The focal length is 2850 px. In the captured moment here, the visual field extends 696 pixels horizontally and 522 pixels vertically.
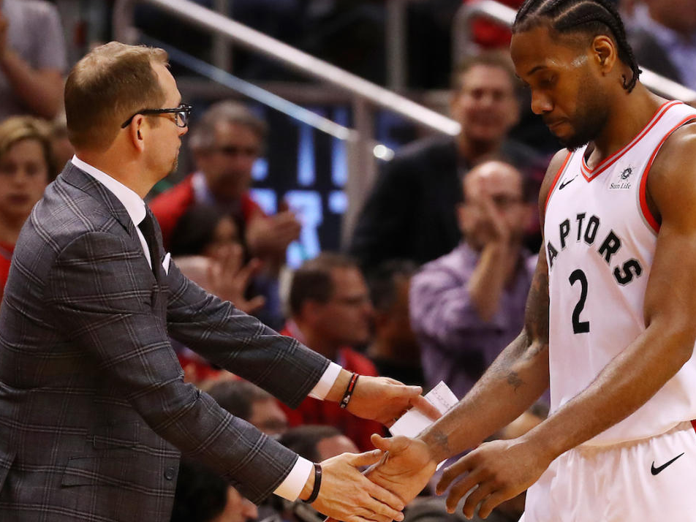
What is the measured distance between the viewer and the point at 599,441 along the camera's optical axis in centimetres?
733

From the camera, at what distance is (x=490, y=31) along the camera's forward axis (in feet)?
56.8

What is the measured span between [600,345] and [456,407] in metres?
0.86

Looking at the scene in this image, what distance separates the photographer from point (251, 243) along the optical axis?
14.4 metres

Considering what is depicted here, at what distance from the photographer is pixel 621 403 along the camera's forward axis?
22.9 feet

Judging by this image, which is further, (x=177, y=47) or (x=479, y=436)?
(x=177, y=47)

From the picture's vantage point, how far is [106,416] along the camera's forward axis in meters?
7.10

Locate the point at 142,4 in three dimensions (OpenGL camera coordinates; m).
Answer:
(-1.19, 1.48, -16.52)

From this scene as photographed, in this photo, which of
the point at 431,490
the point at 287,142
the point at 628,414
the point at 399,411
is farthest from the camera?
the point at 287,142

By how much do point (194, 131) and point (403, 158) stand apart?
116 cm

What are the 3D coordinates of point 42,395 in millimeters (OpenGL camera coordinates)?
(-751, -330, -7021)

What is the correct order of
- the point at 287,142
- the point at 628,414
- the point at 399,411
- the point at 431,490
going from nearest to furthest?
the point at 628,414 < the point at 399,411 < the point at 431,490 < the point at 287,142

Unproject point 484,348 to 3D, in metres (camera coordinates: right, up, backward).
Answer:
(0.63, -0.40, -13.18)

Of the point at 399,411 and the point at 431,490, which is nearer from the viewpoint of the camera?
the point at 399,411

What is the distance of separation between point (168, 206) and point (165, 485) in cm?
674

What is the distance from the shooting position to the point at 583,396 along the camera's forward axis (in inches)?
277

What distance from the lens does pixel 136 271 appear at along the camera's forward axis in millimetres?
7084

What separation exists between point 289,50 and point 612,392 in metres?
9.87

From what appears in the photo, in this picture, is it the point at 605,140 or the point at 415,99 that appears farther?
the point at 415,99

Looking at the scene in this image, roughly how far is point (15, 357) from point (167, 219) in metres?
6.65

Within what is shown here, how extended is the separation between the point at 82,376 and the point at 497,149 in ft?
26.7

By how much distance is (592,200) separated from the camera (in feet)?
24.6

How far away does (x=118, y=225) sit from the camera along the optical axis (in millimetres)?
7103
